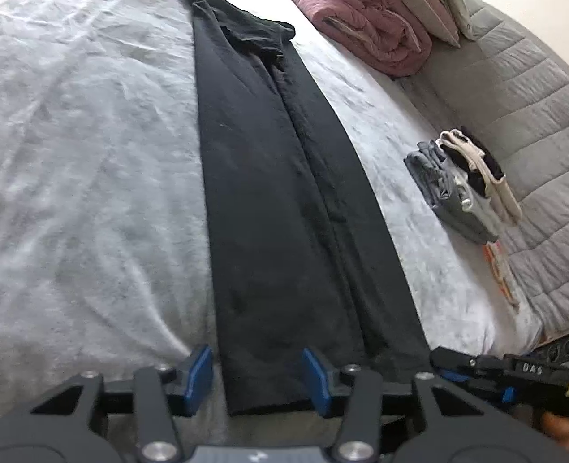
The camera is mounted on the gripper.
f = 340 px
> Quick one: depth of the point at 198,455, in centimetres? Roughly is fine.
5 cm
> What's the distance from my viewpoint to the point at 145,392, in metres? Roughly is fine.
0.08 m
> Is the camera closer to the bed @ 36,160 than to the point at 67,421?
nope
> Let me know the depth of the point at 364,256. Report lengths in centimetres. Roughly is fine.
29 cm
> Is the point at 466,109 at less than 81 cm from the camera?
nope
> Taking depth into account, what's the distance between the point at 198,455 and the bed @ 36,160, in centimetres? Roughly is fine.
17 cm
